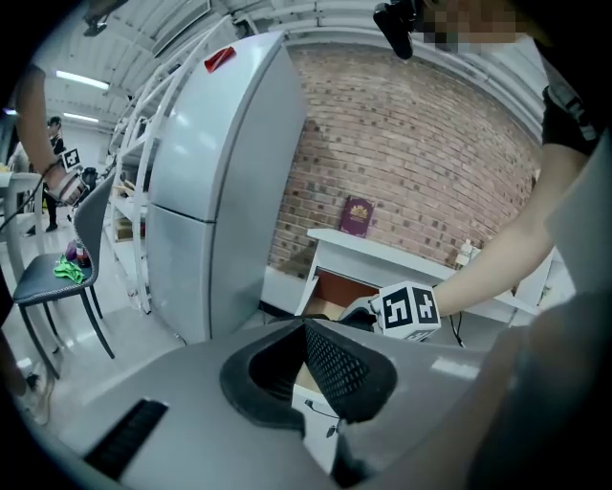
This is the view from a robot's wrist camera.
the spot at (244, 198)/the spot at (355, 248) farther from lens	the spot at (244, 198)
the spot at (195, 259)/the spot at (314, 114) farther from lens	the spot at (314, 114)
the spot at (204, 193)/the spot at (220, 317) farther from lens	the spot at (220, 317)
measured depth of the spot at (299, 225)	95.6 cm
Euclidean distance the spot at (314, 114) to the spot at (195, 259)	114.9 cm
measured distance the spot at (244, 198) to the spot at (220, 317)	56.6 cm
